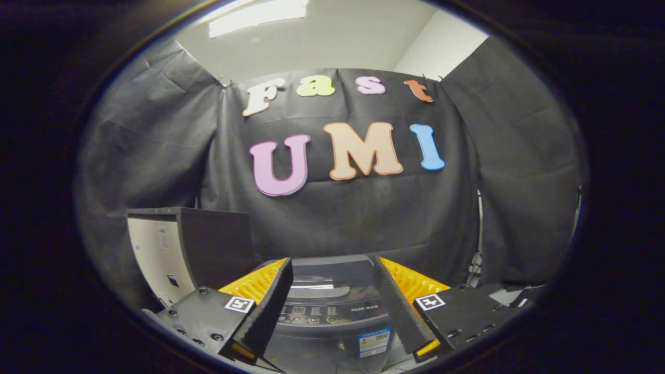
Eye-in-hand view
viewer distance to the spot at pixel x=290, y=78 ... 83.9 centimeters
viewer distance to the spot at pixel x=353, y=216 ... 69.8 centimeters
viewer distance to the spot at pixel x=318, y=209 ... 70.6 centimeters
viewer distance to the spot at pixel x=214, y=219 ... 34.4 centimeters
viewer distance to the spot at pixel x=474, y=211 ... 70.6 centimeters
viewer distance to the spot at pixel x=229, y=196 ... 72.2 centimeters
measured depth of the spot at pixel x=266, y=246 ... 68.4 centimeters
